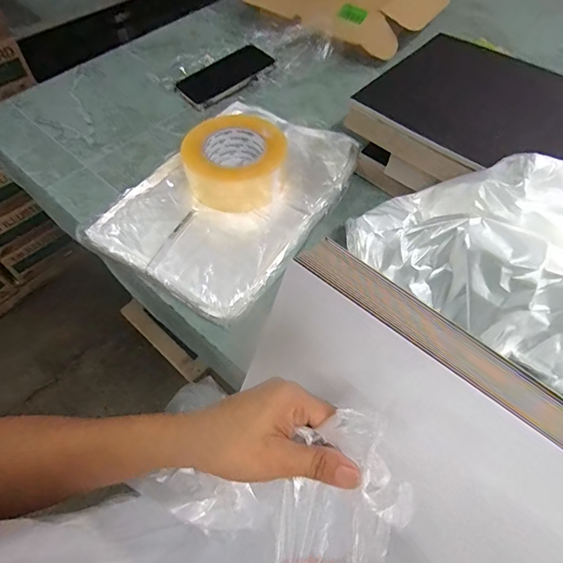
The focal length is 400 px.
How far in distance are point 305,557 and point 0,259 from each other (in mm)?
1356

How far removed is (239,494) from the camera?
0.925 feet

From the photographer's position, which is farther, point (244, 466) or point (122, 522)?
point (122, 522)

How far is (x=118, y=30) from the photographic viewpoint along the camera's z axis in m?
1.23

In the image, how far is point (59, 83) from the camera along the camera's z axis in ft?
2.34

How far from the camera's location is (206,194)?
0.53 meters

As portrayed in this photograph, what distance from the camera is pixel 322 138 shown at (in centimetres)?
57.6

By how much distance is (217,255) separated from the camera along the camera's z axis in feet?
1.55

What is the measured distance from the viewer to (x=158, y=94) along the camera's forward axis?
0.67 metres

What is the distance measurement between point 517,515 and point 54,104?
816mm

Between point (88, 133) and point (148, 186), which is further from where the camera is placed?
point (88, 133)

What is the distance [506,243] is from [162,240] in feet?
1.21

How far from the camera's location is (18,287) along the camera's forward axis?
1.39 metres

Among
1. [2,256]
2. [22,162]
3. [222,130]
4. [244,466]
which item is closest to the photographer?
[244,466]

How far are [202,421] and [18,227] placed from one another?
125.2 cm

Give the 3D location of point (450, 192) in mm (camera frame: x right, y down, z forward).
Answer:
(191, -100, 450)

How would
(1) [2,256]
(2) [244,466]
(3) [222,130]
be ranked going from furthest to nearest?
(1) [2,256]
(3) [222,130]
(2) [244,466]

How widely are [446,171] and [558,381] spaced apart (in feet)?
0.83

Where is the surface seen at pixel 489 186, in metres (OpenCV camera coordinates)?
(0.210, -0.096, 0.404)

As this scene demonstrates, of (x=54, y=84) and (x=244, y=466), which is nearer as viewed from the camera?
(x=244, y=466)

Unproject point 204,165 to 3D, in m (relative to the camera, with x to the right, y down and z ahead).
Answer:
(-0.100, -0.150, 0.516)

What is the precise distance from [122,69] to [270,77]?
0.885ft

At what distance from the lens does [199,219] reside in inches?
20.00
